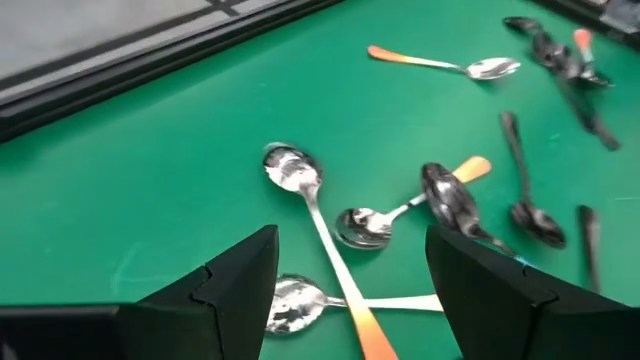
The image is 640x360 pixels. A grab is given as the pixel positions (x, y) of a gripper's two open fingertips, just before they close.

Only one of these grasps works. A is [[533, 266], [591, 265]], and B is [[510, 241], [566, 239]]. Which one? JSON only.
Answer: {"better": "B", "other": "slips"}

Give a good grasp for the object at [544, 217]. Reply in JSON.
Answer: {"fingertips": [[502, 235], [555, 216]]}

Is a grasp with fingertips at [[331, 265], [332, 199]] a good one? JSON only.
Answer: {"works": false, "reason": "slips"}

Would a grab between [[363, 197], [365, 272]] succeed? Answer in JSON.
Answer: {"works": true}

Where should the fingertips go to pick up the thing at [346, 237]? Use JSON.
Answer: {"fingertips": [[361, 201], [367, 267]]}

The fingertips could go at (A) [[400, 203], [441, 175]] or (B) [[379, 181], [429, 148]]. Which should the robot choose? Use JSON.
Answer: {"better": "A", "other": "misses"}

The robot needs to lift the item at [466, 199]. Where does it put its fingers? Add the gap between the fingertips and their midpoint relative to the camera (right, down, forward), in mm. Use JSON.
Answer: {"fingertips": [[407, 173], [482, 240]], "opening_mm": 73, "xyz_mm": [91, 17, 244]}

